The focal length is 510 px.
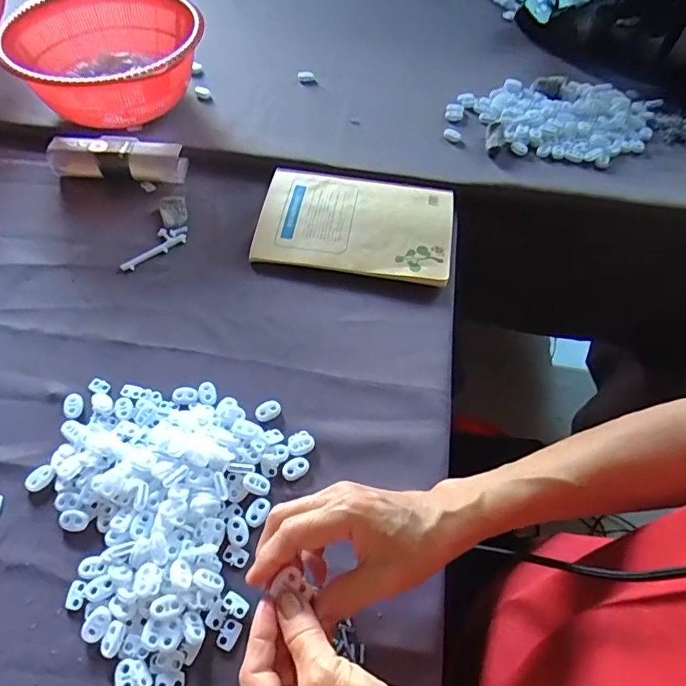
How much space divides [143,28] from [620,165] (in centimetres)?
65.0

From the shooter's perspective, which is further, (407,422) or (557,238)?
(557,238)

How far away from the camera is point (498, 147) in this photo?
0.629 metres

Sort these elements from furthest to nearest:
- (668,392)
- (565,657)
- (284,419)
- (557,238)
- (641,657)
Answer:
(668,392), (557,238), (284,419), (565,657), (641,657)

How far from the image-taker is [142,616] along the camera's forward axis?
1.127ft

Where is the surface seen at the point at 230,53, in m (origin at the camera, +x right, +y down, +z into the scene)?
(-0.167, -0.429, 0.755)

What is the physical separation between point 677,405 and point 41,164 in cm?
70.5

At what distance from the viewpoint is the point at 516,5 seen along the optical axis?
858 mm

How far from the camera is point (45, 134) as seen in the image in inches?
25.15

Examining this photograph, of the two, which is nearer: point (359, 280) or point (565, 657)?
point (565, 657)

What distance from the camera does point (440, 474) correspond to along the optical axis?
422 millimetres

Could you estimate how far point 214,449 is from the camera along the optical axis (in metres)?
0.405

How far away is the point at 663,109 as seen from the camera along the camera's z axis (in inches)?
27.68

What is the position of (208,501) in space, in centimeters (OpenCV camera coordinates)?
(-10.2, 12.0, 37.7)

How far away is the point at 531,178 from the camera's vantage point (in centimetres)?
61.5

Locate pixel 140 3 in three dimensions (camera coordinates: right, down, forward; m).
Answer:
(-0.266, -0.444, 0.661)

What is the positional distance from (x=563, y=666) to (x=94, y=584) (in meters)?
0.317

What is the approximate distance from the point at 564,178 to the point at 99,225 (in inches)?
21.51

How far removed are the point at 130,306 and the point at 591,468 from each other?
43.1 cm

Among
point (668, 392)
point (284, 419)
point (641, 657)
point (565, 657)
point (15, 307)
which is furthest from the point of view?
point (668, 392)

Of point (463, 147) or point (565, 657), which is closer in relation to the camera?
point (565, 657)

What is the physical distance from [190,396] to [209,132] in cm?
40.0

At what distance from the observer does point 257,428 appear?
0.423 meters
